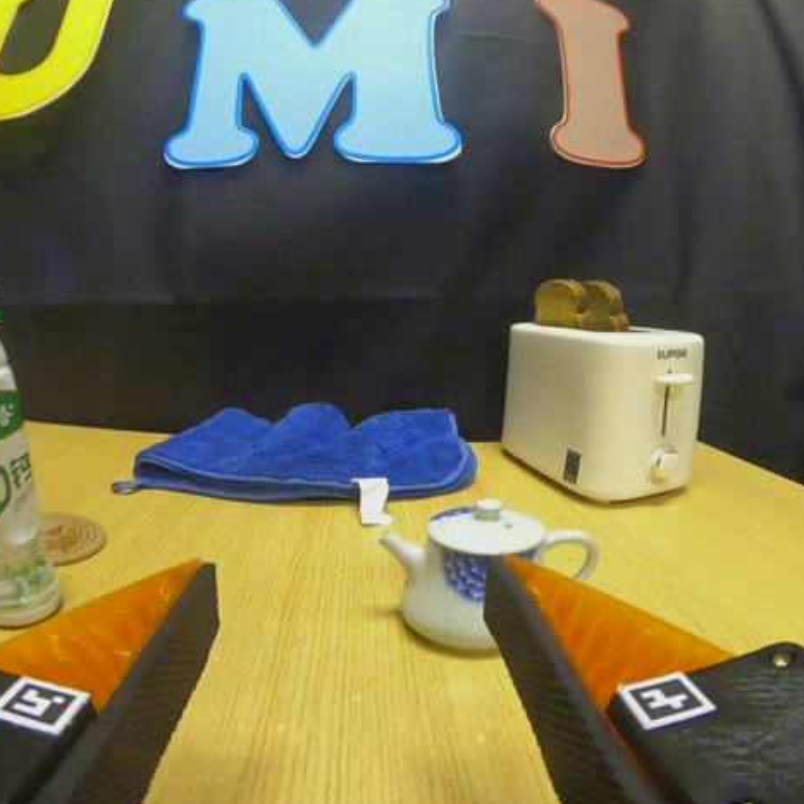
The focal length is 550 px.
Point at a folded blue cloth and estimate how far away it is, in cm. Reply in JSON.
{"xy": [309, 453], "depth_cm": 46.6}
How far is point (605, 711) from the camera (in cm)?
6.6
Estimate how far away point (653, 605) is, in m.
0.242
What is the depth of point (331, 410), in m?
0.584
